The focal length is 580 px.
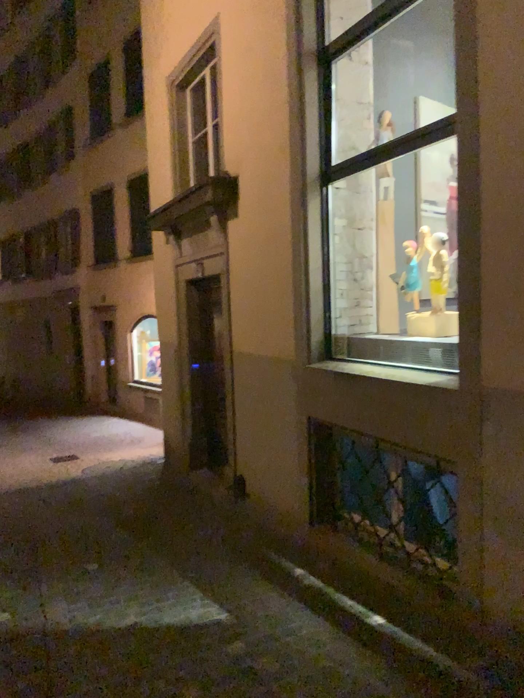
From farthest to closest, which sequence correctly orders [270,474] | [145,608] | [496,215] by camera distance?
1. [270,474]
2. [145,608]
3. [496,215]

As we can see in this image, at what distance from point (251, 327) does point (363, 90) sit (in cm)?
210

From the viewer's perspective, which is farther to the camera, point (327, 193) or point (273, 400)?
point (273, 400)

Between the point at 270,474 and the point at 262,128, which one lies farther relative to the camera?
the point at 270,474

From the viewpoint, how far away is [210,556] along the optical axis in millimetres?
4250

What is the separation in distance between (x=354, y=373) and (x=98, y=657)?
7.08ft

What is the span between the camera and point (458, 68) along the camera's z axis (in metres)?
2.79

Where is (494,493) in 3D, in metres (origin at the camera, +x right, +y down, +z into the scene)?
(1.09, 0.71, 2.72)

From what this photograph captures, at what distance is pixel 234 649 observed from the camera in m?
2.93

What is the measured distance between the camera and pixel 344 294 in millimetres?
4695

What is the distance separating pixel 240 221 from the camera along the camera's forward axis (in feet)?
16.3

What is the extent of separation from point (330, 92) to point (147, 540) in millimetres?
3701

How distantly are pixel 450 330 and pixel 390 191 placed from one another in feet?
4.30

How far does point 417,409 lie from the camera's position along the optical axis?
3234 mm

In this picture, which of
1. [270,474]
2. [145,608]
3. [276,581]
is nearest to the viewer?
[145,608]

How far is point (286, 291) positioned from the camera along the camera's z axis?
15.1 feet

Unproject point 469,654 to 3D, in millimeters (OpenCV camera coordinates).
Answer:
(982, 1475, 2738)

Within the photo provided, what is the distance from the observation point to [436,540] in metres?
3.50

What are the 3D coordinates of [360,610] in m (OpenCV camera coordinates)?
(0.56, 1.51, 3.25)

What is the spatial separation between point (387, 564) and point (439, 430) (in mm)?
1148

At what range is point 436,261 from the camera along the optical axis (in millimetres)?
3811

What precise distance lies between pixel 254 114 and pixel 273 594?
3529mm

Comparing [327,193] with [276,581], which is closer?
[276,581]
